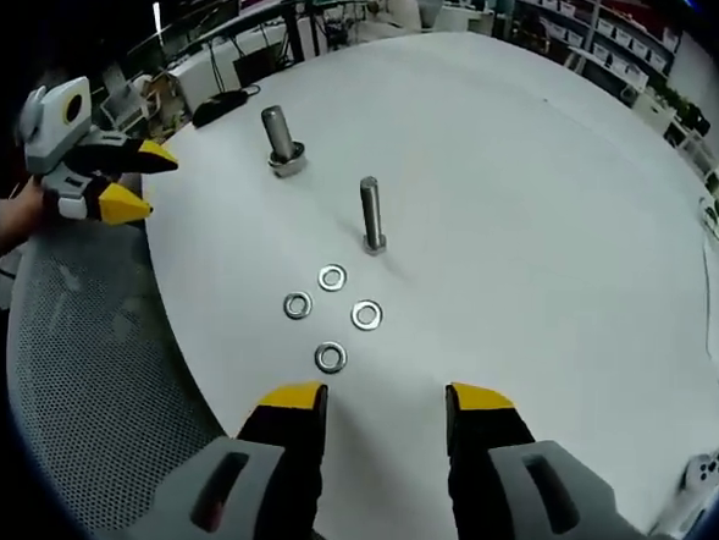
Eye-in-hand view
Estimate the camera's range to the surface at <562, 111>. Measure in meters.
0.272 meters
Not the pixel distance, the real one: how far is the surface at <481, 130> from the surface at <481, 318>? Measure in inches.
8.8 inches
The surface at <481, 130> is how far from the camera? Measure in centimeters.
24.1 centimeters
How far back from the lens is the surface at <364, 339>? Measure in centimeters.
15.2 centimeters
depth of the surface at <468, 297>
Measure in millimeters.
155 millimeters
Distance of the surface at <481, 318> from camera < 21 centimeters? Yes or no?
Yes
